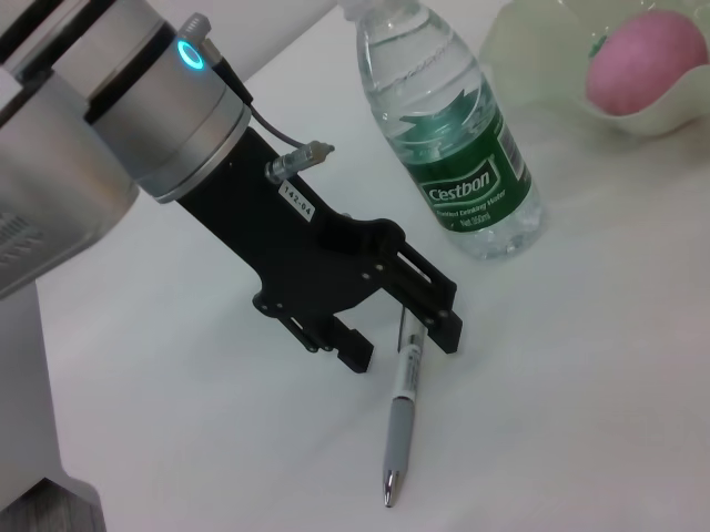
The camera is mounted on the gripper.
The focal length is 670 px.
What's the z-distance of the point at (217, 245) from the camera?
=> 589 millimetres
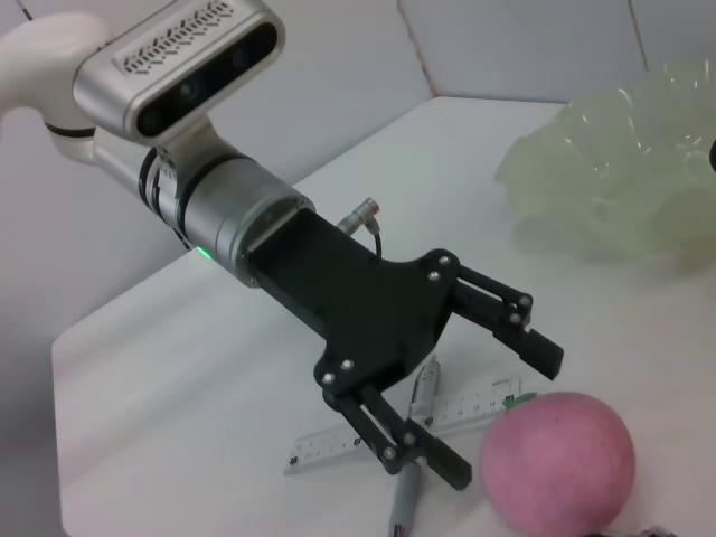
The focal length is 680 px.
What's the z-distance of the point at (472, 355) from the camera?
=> 445 millimetres
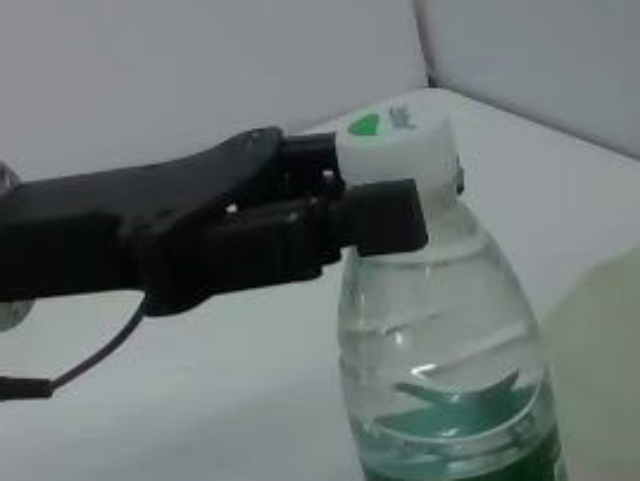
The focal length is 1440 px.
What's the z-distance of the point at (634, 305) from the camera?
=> 552 millimetres
